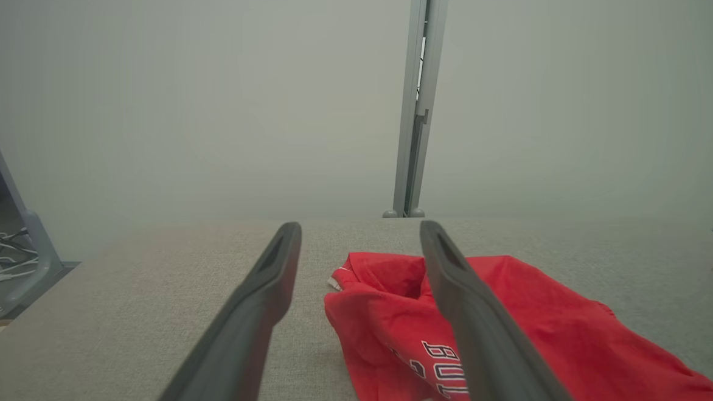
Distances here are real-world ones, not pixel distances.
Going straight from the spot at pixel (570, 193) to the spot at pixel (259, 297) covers 95 cm.
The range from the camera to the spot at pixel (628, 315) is 29 cm.
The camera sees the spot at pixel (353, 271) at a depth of 32 cm.
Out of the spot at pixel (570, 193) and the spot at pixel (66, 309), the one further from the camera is the spot at pixel (570, 193).
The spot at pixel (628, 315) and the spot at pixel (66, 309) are 59 cm apart.
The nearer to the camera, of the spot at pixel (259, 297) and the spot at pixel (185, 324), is the spot at pixel (259, 297).
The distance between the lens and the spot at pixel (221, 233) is 45 cm.
